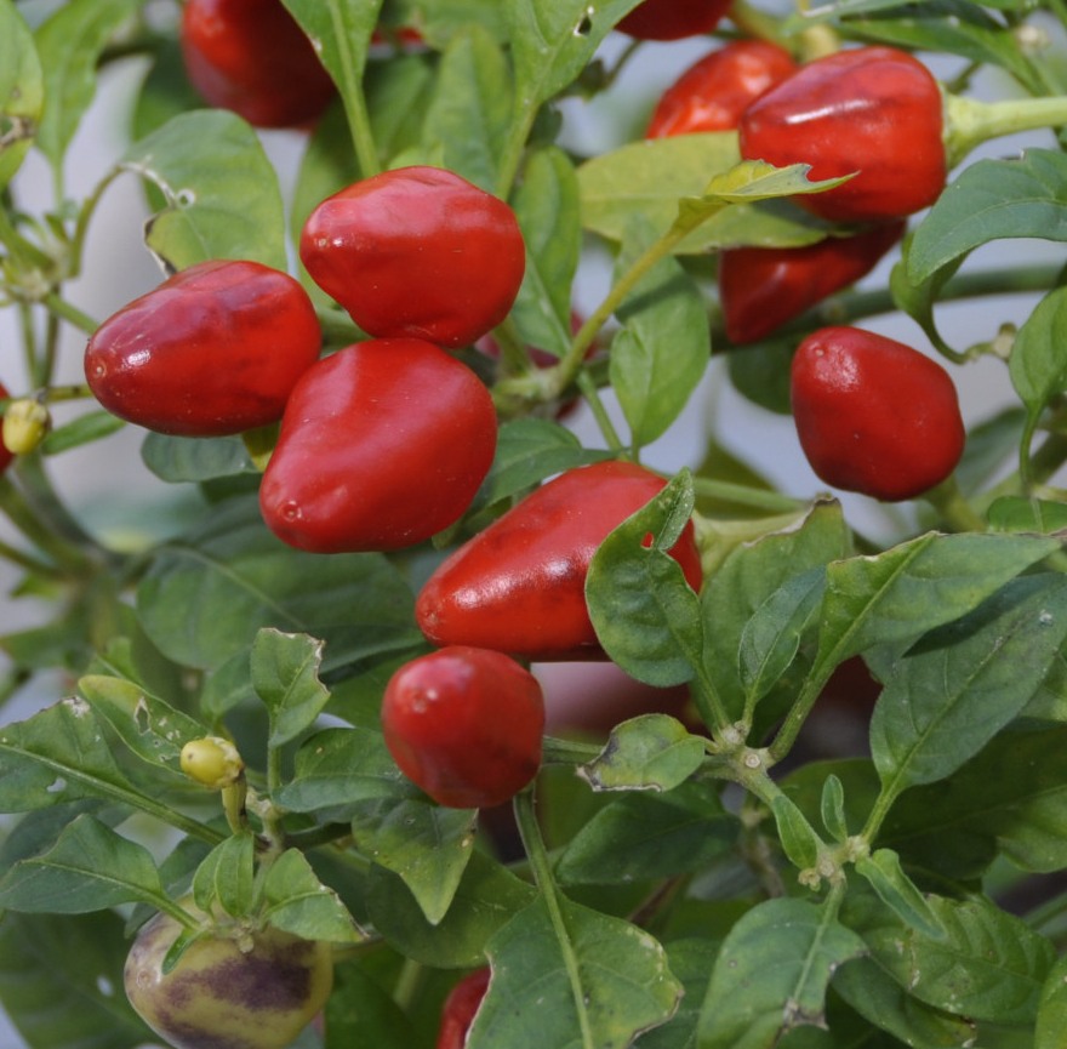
the drooping leaf located at [210, 191] to the ripe red pepper located at [541, 568] straight line: 70 mm
camera depth of the ripe red pepper located at [541, 568]: 224 mm
camera-to-spot at [963, 837] distance: 245 mm
the spot at [149, 335] or the green leaf located at [266, 593] farther away: the green leaf located at [266, 593]
range to the spot at [492, 81]: 276 mm
depth of the drooping leaf located at [210, 191]: 266 mm
distance camera to the spot at [1053, 377]: 247 mm
